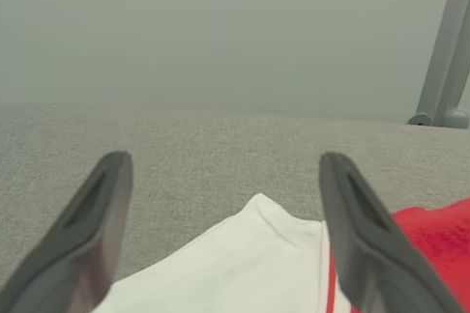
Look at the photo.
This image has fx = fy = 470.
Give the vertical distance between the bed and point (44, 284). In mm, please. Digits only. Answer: 141
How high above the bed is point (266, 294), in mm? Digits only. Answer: 0
